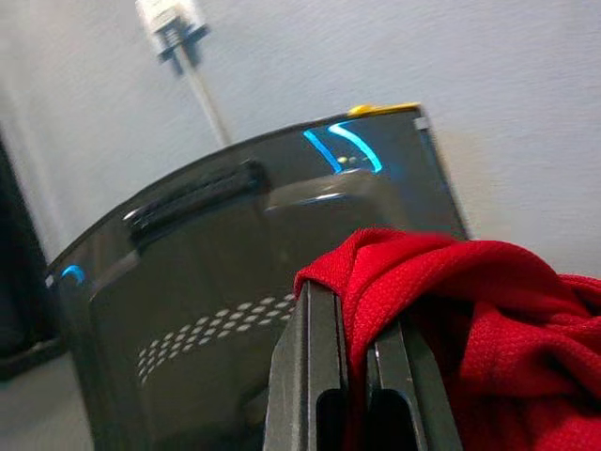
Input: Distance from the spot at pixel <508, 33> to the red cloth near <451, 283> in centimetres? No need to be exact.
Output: 43 centimeters
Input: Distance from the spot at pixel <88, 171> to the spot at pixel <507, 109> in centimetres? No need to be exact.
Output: 60 centimeters
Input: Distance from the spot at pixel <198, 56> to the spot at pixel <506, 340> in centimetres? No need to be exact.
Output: 55 centimeters
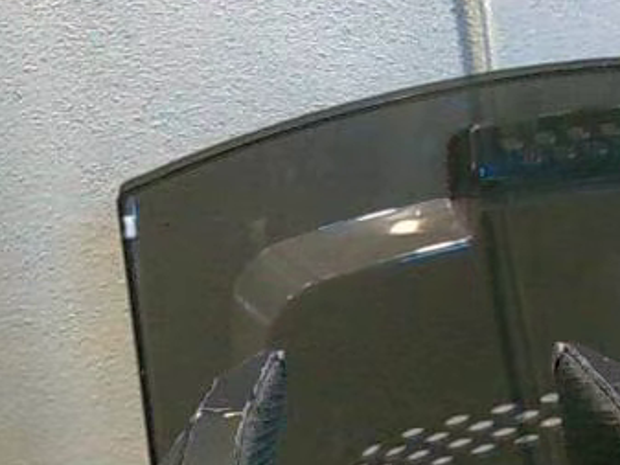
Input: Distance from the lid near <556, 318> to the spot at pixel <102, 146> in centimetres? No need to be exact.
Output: 28 centimeters
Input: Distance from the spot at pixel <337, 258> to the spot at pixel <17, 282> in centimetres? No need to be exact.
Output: 23 centimeters
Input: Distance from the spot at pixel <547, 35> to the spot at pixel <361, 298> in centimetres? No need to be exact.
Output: 25 centimeters
